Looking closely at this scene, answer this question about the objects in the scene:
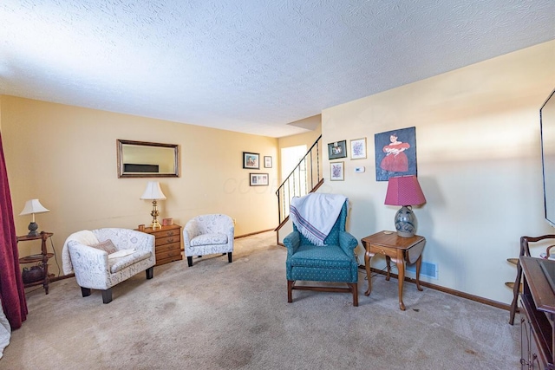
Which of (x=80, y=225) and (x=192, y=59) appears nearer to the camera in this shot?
(x=192, y=59)

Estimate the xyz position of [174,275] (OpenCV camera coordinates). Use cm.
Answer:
(-141, 125, 314)

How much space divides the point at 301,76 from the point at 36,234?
359cm

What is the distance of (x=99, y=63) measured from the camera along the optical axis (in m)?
2.15

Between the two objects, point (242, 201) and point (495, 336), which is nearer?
point (495, 336)

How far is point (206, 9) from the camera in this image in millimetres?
1511

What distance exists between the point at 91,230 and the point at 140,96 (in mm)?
2076

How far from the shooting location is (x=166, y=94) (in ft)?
9.72

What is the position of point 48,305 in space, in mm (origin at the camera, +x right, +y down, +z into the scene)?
(-2402, 1267, 2410)

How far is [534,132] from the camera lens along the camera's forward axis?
2.01m

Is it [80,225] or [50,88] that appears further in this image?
[80,225]

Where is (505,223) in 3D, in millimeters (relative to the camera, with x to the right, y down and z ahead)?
(2149, 360, 2164)

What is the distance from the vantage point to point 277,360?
1.60 meters

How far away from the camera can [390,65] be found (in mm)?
2293

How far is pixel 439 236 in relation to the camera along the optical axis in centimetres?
257

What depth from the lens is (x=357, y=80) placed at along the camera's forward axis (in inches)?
104

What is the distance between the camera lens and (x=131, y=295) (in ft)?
8.55

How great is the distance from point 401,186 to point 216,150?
144 inches

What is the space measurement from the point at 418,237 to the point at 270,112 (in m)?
2.76

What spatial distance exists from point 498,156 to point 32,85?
4.93 metres

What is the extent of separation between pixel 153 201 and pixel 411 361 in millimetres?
3928

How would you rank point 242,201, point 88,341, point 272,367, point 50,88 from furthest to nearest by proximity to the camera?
point 242,201, point 50,88, point 88,341, point 272,367

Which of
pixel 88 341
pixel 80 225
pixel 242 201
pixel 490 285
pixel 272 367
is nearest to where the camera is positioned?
pixel 272 367
